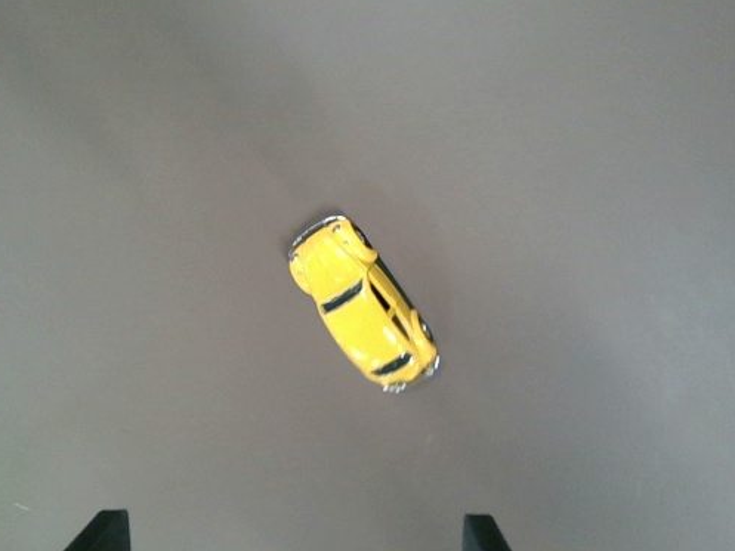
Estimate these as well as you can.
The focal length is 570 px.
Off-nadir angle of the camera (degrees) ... 19
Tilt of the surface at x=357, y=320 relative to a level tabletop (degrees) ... 5
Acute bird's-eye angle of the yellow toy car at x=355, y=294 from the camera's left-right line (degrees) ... 54
